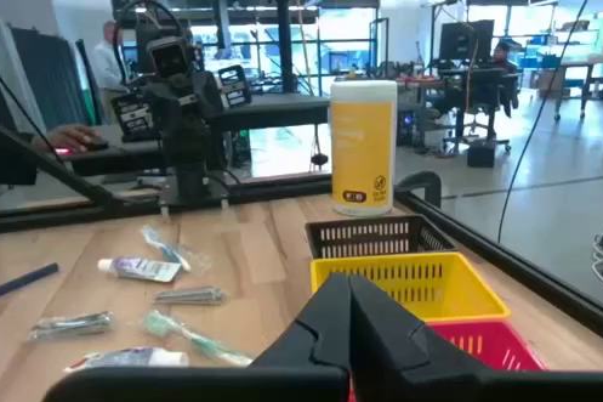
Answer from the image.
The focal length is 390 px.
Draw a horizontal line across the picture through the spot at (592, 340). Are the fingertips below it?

no

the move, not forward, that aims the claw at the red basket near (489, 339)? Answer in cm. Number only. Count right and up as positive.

12.0, -13.1

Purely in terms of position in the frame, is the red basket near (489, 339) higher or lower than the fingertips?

lower

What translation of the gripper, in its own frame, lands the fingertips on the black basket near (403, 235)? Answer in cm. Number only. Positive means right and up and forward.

10.4, -14.4, 38.3

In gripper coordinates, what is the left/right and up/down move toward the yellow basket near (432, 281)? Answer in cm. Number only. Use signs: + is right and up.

10.9, -14.5

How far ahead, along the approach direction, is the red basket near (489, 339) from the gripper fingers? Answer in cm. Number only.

14.9

